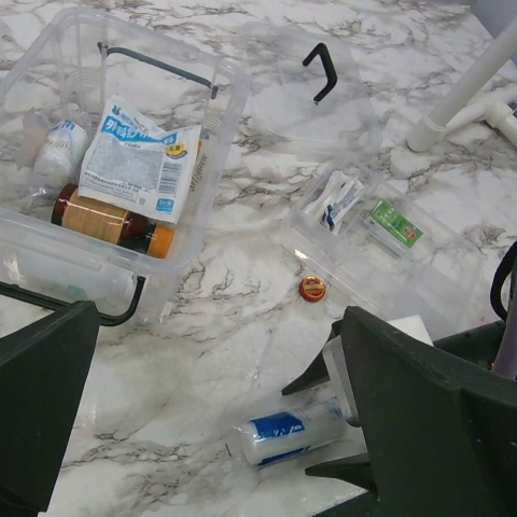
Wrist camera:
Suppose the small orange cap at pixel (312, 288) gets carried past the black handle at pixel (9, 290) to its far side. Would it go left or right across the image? left
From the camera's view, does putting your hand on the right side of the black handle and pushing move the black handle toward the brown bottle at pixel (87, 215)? no
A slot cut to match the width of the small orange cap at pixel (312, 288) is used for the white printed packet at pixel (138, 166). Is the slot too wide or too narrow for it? too narrow
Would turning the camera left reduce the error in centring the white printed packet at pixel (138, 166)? yes
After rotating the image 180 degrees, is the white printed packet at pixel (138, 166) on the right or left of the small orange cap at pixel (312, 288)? right
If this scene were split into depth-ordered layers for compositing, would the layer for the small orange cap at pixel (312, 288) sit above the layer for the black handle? no
